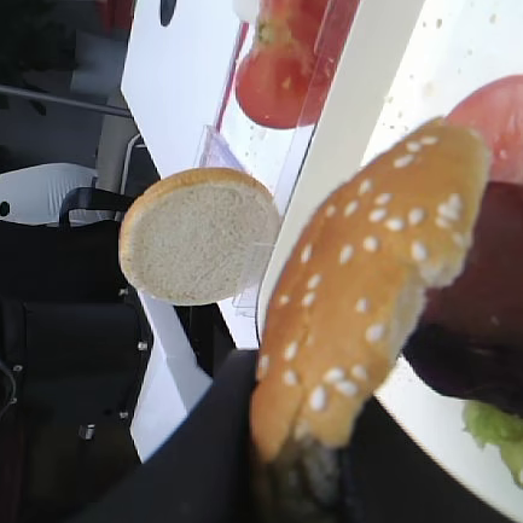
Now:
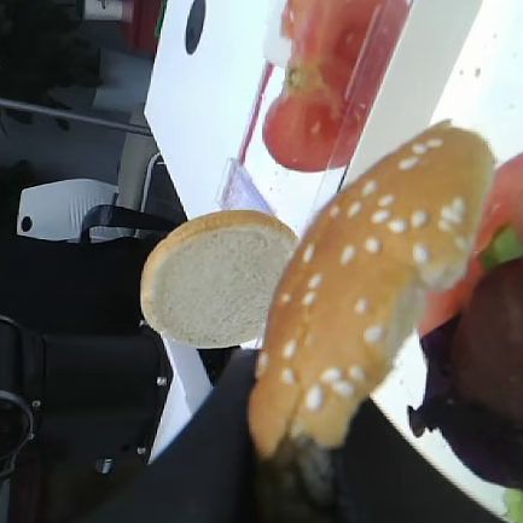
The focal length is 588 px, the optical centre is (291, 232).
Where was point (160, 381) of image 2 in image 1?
[141, 346]
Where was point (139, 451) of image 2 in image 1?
[121, 415]
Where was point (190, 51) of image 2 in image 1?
[164, 23]
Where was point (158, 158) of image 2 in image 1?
[138, 140]
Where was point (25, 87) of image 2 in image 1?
out of view
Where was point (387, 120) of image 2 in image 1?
[354, 72]
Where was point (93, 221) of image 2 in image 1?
[72, 204]
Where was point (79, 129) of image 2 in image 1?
[55, 114]
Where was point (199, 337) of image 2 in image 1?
[178, 294]
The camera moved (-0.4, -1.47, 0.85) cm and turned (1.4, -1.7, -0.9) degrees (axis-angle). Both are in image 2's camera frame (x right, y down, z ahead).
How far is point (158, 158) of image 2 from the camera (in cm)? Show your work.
Match in image 1: (138, 140)
Lens distortion: small
Without the rotation = (138, 140) rotated by (-1.4, 1.7, 0.9) degrees = (158, 153)
Disparity in y = 153 - 158 = -5 px, too small to triangulate
Depth by eye ≈ 186.6 cm
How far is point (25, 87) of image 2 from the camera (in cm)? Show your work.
Match in image 1: out of view, so can't triangulate
Depth by eye ≈ 280.1 cm
